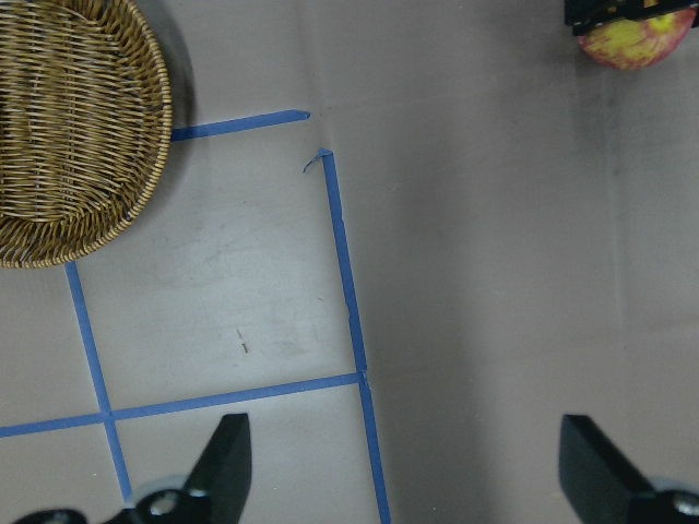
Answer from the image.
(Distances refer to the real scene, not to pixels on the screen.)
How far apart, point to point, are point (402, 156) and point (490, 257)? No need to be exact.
approx. 12 cm
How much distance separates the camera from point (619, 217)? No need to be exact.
approx. 44 cm
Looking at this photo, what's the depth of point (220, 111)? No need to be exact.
approx. 42 cm
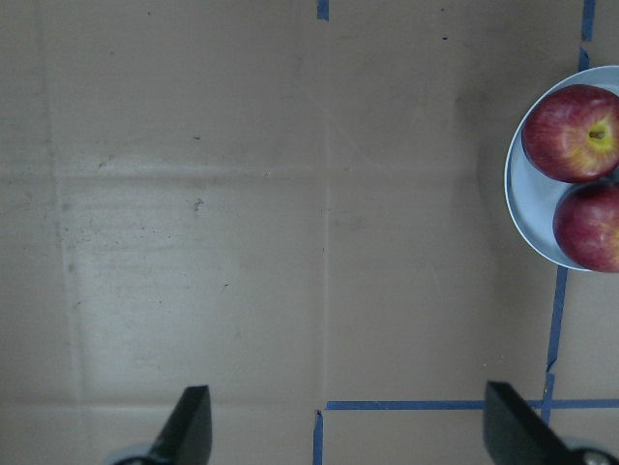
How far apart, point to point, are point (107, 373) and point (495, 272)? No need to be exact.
approx. 40 cm
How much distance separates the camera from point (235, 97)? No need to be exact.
approx. 40 cm
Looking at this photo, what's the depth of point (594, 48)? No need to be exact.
approx. 40 cm
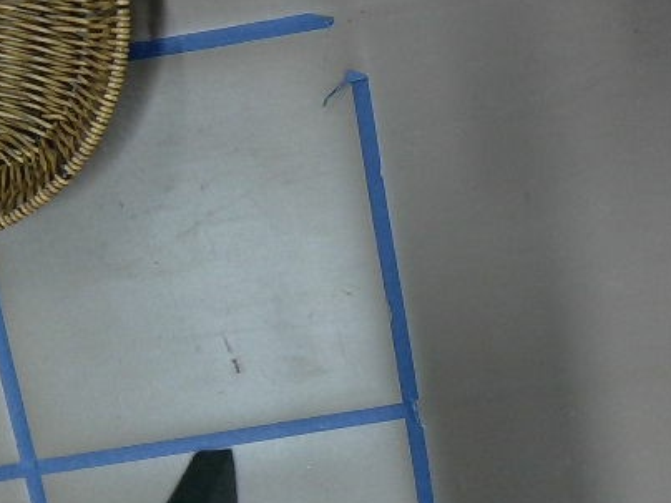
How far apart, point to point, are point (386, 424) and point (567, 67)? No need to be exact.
approx. 24 cm
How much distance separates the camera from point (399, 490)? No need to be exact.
approx. 49 cm
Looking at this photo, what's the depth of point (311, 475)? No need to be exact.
approx. 49 cm
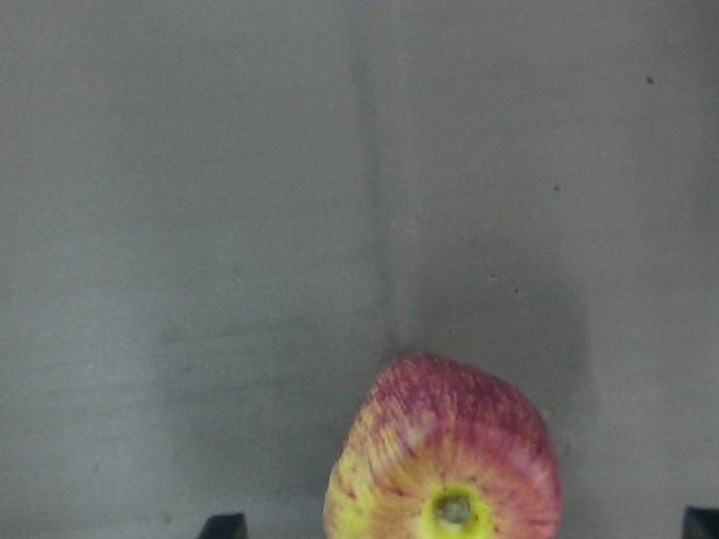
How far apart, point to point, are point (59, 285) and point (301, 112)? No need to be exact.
approx. 10 cm
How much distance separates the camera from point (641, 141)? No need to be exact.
approx. 24 cm
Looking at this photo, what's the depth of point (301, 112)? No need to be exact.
approx. 24 cm
